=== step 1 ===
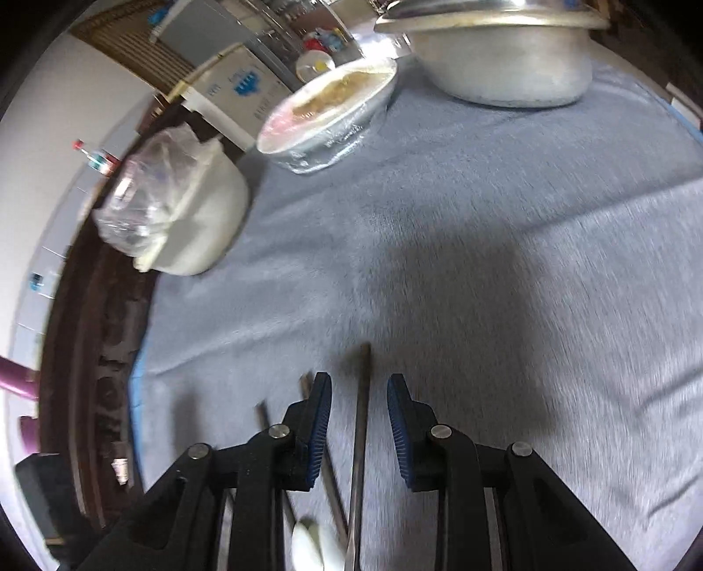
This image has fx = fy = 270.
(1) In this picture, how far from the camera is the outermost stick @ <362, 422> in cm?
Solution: I'd say 13.9cm.
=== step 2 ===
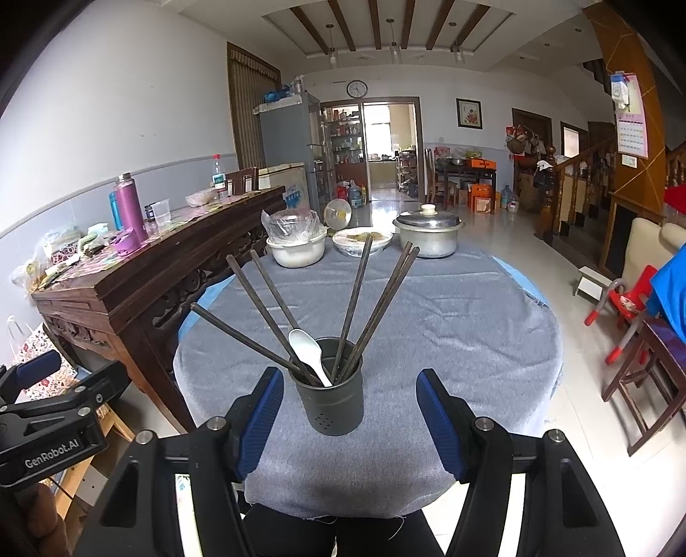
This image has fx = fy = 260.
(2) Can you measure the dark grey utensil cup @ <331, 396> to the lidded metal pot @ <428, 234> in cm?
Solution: Approximately 56.6cm.
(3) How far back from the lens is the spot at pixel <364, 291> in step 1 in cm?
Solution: Close to 16.5cm.
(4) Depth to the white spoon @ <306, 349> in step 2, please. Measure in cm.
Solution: I'd estimate 28.2cm.
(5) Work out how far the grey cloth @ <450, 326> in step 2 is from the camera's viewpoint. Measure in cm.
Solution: Roughly 46.4cm from the viewpoint.
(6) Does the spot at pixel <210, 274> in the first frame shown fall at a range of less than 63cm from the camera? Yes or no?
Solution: Yes.
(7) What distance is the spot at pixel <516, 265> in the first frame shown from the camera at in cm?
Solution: It's about 12.2cm away.
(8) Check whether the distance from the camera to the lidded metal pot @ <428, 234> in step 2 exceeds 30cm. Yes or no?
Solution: Yes.
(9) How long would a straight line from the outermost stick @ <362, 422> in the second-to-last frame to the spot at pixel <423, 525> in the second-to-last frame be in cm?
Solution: Roughly 6.8cm in a straight line.
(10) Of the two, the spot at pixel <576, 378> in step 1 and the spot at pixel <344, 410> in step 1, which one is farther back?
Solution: I think the spot at pixel <344, 410> in step 1.
